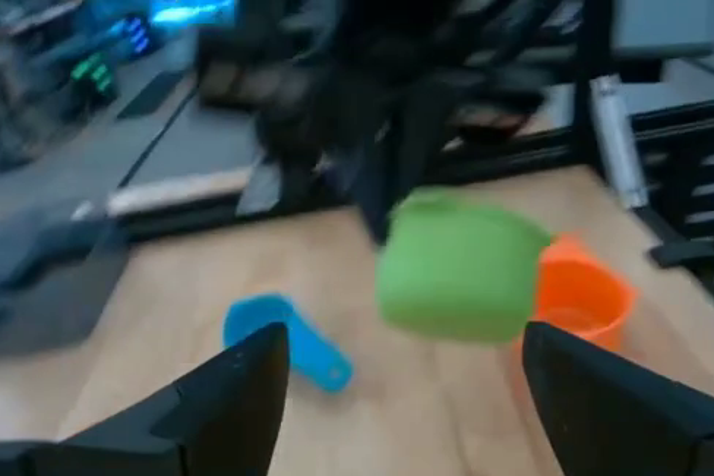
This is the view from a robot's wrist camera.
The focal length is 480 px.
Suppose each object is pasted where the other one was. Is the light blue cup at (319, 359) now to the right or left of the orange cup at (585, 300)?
right
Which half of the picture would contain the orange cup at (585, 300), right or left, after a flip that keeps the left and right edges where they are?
right
